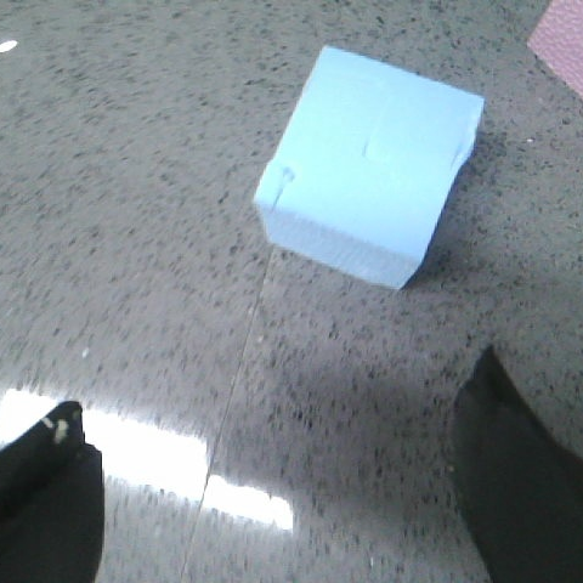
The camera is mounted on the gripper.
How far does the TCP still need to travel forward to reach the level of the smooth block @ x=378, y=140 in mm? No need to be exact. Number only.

108

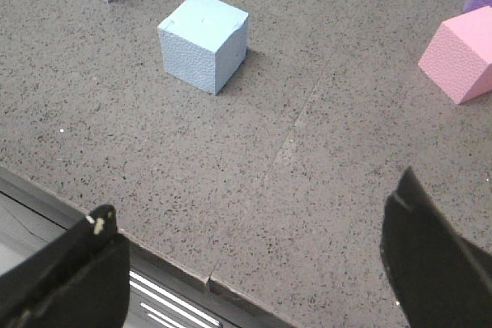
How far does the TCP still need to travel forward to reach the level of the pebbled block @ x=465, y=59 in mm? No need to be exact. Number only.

278

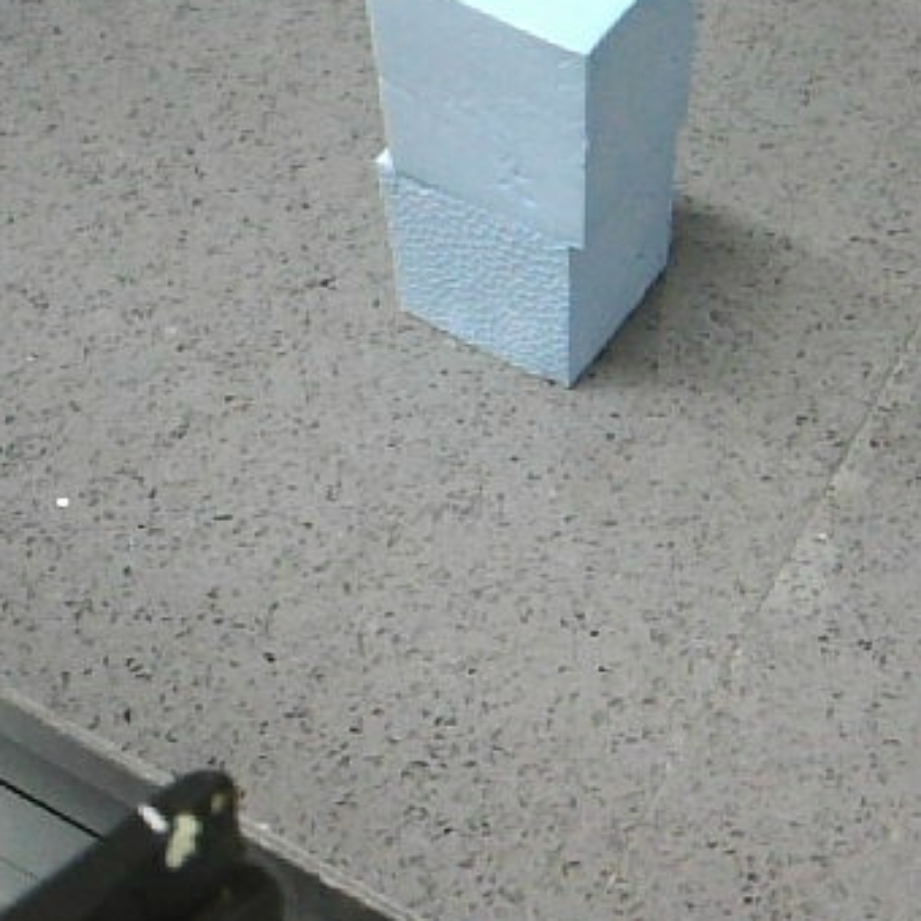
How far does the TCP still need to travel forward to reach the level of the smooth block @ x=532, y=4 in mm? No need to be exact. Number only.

222

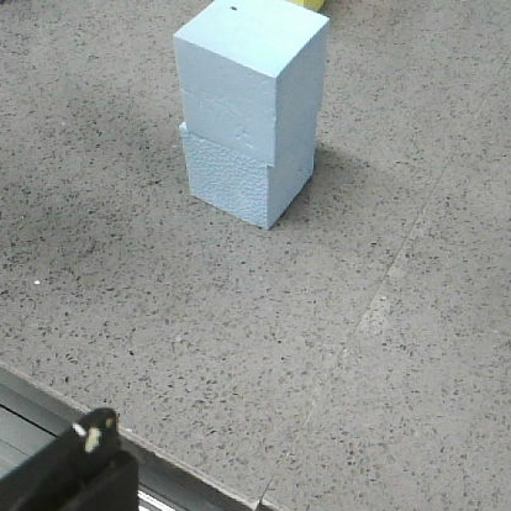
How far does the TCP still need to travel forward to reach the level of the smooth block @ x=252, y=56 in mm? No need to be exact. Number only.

221

